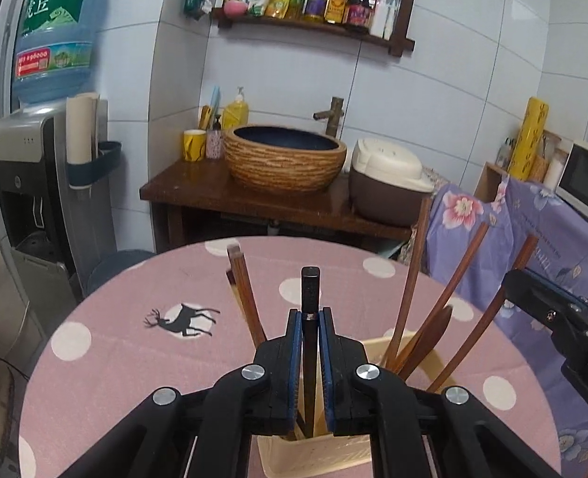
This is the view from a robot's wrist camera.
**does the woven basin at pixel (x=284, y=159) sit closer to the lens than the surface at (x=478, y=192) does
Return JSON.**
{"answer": true}

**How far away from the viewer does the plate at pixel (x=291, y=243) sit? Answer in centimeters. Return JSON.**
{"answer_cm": null}

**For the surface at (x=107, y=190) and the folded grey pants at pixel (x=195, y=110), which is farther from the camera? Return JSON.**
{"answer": null}

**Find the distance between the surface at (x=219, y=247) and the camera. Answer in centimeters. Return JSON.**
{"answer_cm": 55.2}

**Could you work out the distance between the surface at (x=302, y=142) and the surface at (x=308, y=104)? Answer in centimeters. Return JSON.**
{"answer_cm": 17.2}

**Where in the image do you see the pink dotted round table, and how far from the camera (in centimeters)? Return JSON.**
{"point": [122, 304], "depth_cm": 38.2}

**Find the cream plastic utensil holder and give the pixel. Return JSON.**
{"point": [310, 457]}

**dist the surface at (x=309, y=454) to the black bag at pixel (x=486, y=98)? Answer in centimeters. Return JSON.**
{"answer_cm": null}

